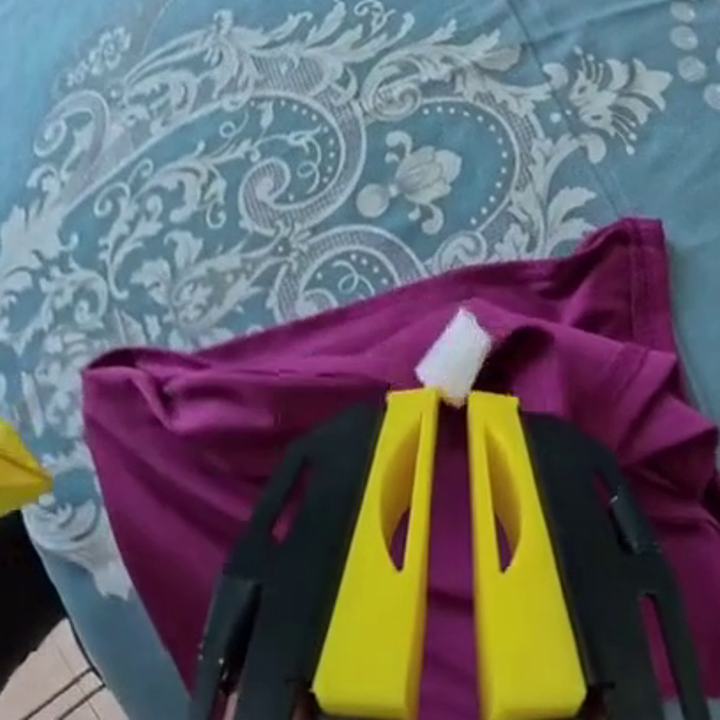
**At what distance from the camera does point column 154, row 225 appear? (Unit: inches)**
That's 18.1 inches.

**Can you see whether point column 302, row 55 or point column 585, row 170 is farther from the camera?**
Point column 302, row 55 is further.

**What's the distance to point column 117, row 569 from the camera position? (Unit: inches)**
17.4 inches, roughly.

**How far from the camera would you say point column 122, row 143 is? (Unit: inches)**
18.8 inches.

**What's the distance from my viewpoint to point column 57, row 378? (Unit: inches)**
18.4 inches from the camera.

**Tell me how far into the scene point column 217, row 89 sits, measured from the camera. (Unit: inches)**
I'd estimate 18.1 inches.

